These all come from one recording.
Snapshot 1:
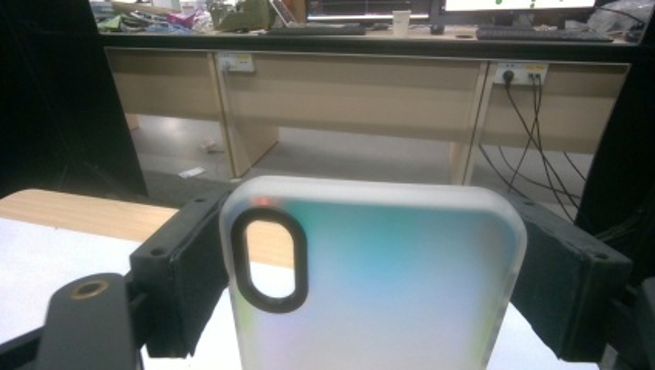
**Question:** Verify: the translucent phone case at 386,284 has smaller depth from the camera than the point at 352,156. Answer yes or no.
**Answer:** yes

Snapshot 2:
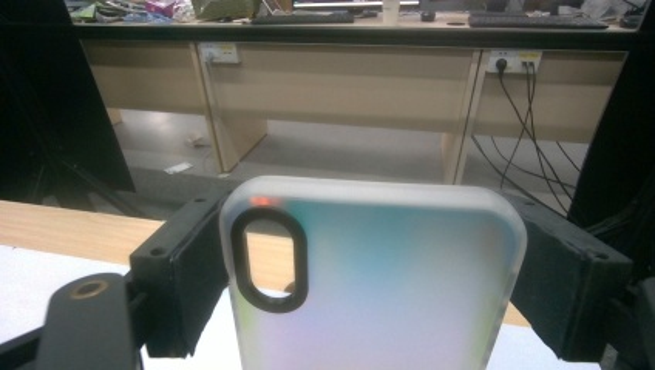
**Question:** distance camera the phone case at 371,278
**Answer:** 0.08 metres

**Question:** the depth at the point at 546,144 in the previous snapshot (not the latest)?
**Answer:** 1.39 metres

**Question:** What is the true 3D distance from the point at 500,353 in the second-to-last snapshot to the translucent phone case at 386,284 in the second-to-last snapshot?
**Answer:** 0.26 metres

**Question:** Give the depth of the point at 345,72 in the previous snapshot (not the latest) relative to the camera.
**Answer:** 1.47 metres

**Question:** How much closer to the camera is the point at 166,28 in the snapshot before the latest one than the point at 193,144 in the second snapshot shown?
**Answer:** 0.54 metres

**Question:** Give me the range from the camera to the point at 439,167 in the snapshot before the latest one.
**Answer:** 2.03 metres

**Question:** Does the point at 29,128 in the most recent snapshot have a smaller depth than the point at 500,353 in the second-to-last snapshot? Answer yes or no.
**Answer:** no

